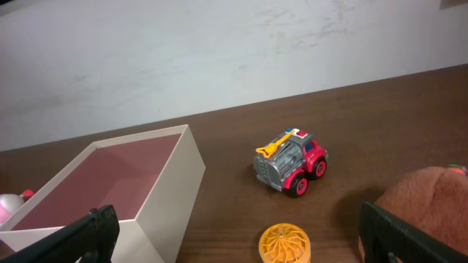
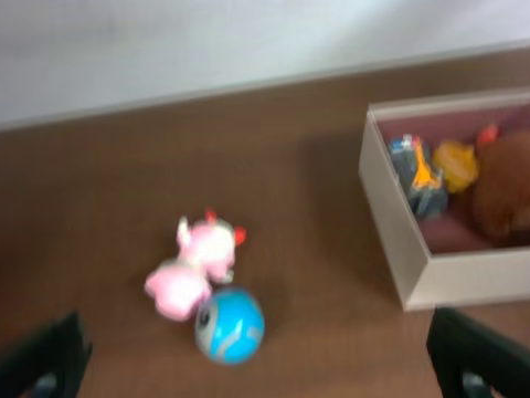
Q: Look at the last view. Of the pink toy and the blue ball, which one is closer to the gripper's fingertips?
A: the blue ball
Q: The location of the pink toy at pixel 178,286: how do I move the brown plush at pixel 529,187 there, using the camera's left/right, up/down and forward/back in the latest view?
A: left by 323 mm; down by 89 mm; back by 9 mm
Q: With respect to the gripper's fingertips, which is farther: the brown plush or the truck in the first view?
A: the truck
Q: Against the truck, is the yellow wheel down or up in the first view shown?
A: down
